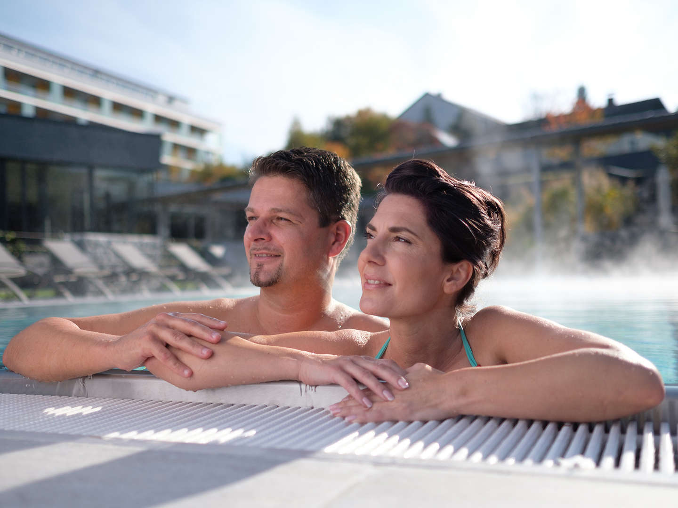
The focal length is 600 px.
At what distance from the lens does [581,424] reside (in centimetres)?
131

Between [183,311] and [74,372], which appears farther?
[183,311]

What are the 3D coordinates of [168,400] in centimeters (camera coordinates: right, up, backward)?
(-50, -43, -175)

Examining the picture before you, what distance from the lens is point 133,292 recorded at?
988 centimetres

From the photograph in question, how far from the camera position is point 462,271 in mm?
1899

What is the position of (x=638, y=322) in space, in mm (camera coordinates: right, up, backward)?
(2717, -622, -5438)

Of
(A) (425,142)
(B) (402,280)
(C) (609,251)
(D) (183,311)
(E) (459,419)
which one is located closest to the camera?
(E) (459,419)

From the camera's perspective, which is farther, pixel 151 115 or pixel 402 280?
pixel 151 115

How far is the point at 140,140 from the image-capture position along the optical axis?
16.3 meters

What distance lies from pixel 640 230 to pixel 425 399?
13.9m

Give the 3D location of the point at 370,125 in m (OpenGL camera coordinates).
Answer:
(1.53, 6.19, -28.91)

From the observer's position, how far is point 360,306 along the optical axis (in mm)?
1737

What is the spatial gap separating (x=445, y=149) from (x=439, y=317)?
11474 millimetres

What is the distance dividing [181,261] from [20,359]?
9668mm

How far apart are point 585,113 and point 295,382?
2184 cm

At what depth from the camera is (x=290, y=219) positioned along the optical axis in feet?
8.53

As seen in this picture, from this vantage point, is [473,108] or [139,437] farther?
[473,108]

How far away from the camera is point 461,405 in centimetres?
135

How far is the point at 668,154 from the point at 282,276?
17905 millimetres

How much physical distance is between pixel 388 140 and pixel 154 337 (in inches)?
1037

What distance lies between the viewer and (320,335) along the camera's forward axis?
1999mm

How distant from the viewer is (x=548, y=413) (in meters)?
1.31

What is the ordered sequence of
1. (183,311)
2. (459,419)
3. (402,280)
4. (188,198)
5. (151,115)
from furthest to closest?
1. (151,115)
2. (188,198)
3. (183,311)
4. (402,280)
5. (459,419)
